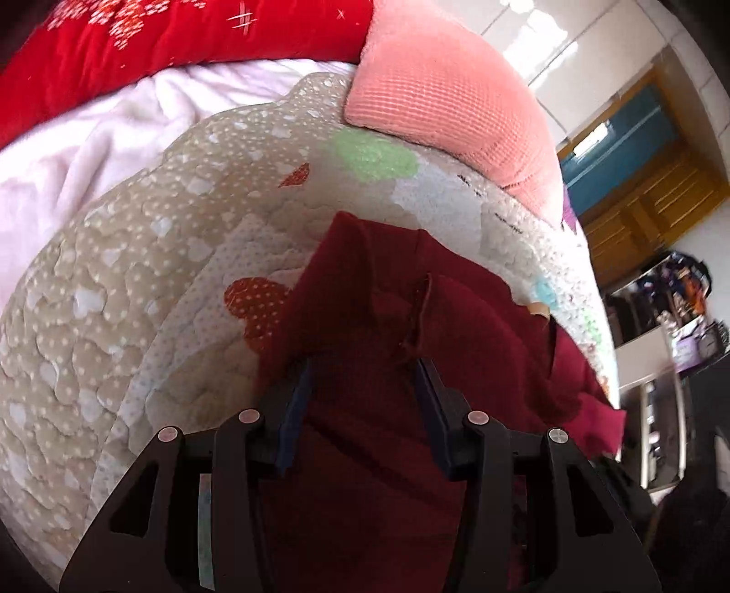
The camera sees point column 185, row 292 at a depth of 117 millimetres.
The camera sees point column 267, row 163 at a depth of 179 millimetres.
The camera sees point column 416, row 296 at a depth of 163 millimetres.
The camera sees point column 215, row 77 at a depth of 211 millimetres.
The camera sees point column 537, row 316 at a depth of 215 millimetres.
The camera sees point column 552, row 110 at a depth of 1181 millimetres.
